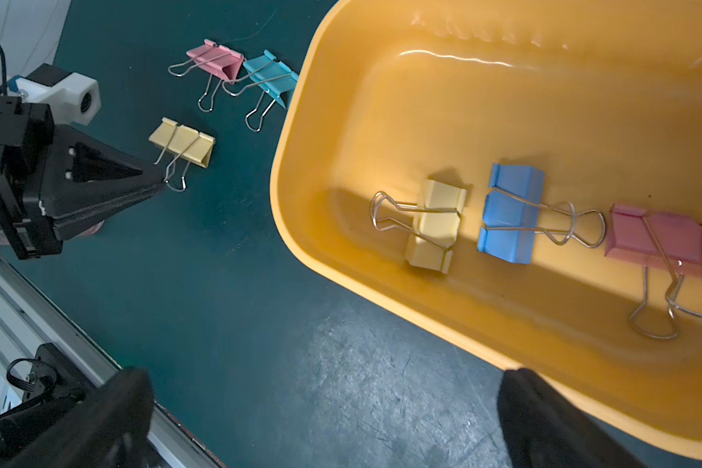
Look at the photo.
Q1. Does the yellow binder clip located at x=183, y=140 appear somewhere other than left of the photo's centre?
A1. No.

Q2. If the teal clip located at x=267, y=77 were turned to face the inner yellow clip located at x=435, y=227, would it be facing to the left or right in the photo?
A2. Right.

Q3. If the inner pink clip located at x=682, y=240 were shoved sideways into the blue clip located at x=511, y=213, which side of the inner pink clip located at x=682, y=240 would take the hit, left or right, as the camera sees it?
A3. Left.

Q4. Where should a robot be, right or left of the blue clip located at x=511, y=213, to push it away from the side edge of the picture it's nearest?
A4. Right.

Q5. If the inner yellow clip located at x=435, y=227 tows the yellow binder clip located at x=183, y=140 behind it, which way is the pair heading in the image, right or left?
A5. Right.

Q6. To focus on the yellow binder clip located at x=183, y=140 instead of the inner pink clip located at x=682, y=240, should a photographer set the lens farther or nearer?
A6. Farther.

